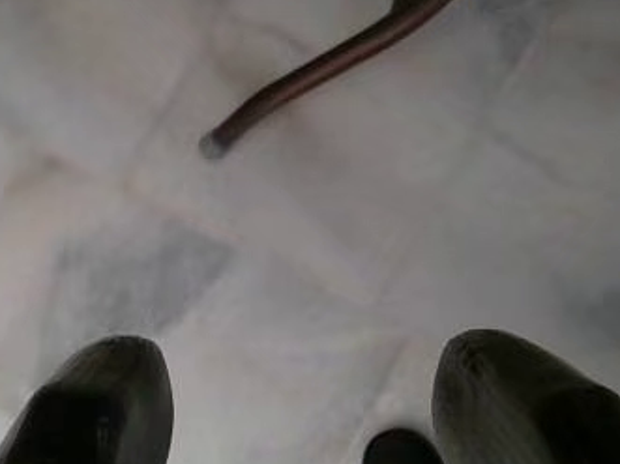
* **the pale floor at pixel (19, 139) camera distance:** 82.2 centimetres
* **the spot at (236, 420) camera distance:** 69.3 centimetres
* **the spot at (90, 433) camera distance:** 6.7 centimetres
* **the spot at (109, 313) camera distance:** 74.6 centimetres
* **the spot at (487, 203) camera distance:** 70.2 centimetres
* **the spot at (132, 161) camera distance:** 79.1 centimetres
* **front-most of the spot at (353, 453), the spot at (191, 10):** the spot at (353, 453)
